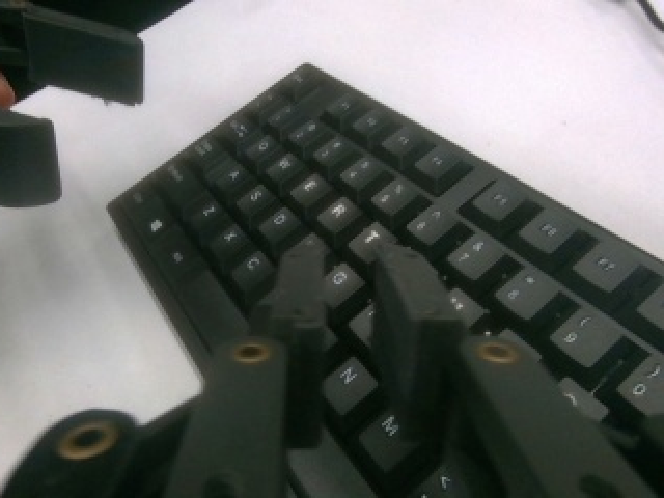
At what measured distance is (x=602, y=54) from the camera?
0.723 feet

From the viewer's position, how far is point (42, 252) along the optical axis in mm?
225

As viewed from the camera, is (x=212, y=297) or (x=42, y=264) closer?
(x=212, y=297)

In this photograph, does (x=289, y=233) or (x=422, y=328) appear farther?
(x=289, y=233)

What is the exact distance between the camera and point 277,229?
0.173 m

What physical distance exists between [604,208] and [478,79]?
0.095 m

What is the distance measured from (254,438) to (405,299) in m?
0.034

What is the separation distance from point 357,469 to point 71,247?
0.183 m

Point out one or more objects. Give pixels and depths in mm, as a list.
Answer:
- white table (515,71): 228 mm
- black keyboard (536,250): 143 mm

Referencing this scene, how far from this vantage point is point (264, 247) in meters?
0.175

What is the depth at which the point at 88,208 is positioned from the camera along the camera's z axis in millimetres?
238

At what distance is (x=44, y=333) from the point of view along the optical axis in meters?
0.195

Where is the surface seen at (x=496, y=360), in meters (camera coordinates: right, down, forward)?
(0.024, 0.016, 0.067)

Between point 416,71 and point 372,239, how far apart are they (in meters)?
0.130

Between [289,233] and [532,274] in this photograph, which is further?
[289,233]

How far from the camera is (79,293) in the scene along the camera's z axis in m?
0.204

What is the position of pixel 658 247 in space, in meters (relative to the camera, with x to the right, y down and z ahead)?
(0.111, 0.000, 0.159)

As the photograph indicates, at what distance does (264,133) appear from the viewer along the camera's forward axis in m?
0.211
